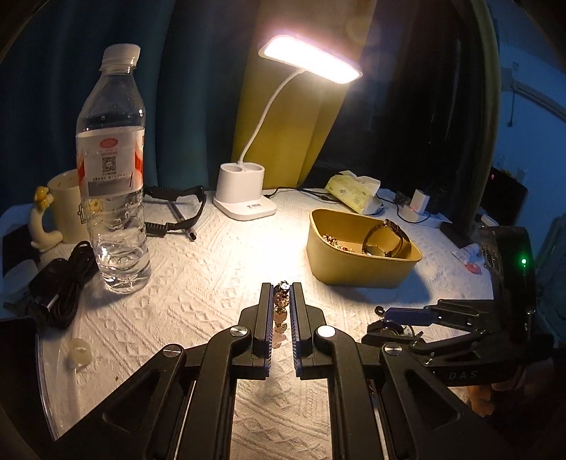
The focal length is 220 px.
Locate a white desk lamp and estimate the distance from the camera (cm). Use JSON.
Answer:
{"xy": [244, 198], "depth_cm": 38.9}

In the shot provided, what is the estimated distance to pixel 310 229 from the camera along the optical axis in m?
0.278

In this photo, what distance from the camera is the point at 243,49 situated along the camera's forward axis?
303mm

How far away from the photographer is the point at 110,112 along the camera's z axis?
0.101m

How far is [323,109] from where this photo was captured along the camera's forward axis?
419mm

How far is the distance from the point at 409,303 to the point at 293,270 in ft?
0.558

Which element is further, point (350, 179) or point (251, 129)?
point (350, 179)

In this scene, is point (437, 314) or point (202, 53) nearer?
point (437, 314)

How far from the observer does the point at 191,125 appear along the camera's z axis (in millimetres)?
338

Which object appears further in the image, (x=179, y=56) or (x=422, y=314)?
(x=179, y=56)

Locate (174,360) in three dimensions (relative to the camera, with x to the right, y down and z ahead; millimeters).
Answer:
(-35, 43, 57)

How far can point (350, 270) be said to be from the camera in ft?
0.803

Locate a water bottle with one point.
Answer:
[113,184]

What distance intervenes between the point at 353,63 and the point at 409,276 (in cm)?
33.2

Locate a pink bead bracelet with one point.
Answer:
[281,306]

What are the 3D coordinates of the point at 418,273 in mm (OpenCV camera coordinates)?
(237, 73, 317)

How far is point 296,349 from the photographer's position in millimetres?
73

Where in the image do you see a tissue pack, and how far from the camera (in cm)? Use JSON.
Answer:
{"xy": [354, 193], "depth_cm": 46.4}

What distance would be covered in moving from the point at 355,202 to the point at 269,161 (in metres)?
0.209

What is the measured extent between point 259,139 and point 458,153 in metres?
1.046

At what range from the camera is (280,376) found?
0.148m
